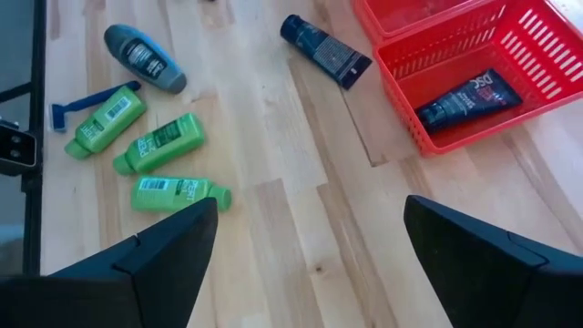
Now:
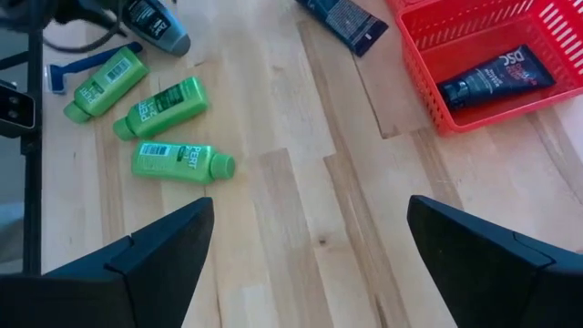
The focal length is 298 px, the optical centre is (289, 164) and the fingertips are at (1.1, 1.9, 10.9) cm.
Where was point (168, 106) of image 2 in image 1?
[167, 141]
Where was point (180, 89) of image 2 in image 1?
[178, 125]
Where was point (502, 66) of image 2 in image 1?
[473, 89]
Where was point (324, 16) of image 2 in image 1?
[312, 54]
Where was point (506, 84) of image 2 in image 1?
[478, 105]
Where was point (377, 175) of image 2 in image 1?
[368, 202]
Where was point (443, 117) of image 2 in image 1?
[423, 141]
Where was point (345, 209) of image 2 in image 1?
[339, 236]
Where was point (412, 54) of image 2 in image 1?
[390, 83]
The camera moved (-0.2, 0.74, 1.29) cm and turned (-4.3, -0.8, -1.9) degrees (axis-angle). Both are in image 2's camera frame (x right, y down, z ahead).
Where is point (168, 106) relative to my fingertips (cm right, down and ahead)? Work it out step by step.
In image 1: (167, 141)
Lens distortion: small
Without the rotation = (167, 141) rotated by (4.3, 0.8, 1.9) degrees = (172, 115)
Disparity in y = 115 - 106 = 9 px, too small to triangulate
Estimated depth ~ 28.9 cm
Right of the camera = (x - centre x) * depth / focal length = (168 - 289) * 28.9 / 298 = -11.7 cm
Down from the camera = (y - centre y) * depth / focal length = (106 - 164) * 28.9 / 298 = -5.6 cm
From the fingertips = (right, down, depth) - fingertips = (-11.7, -5.6, 28.9) - (1.1, 1.9, 10.9) = (-12.8, -7.5, 18.0) cm
Would closing now pinch that exact spot? no
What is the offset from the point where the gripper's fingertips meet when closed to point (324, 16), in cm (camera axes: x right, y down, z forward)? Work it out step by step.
In image 1: (312, 54)
Lens distortion: small
Without the rotation = (312, 54) rotated by (4.3, 0.8, 1.9) degrees = (321, 29)
Disparity in y = 29 - 16 = 13 px
Pixels from centre = 29 - 164 = -135 px
Depth = (focal length * move down - pixels from centre * move ahead) / disparity = (298 * 0.74 - (-135) * 1.29) / 13 = (220.52 - (-174.15)) / 13 = 394.67 / 13 = 30.4 cm
Right of the camera = (x - centre x) * depth / focal length = (324 - 289) * 30.4 / 298 = 3.6 cm
Down from the camera = (y - centre y) * depth / focal length = (16 - 164) * 30.4 / 298 = -15.1 cm
From the fingertips = (right, down, depth) - fingertips = (3.6, -15.1, 30.4) - (1.1, 1.9, 10.9) = (2.5, -17.0, 19.5) cm
Would closing now pinch that exact spot? no
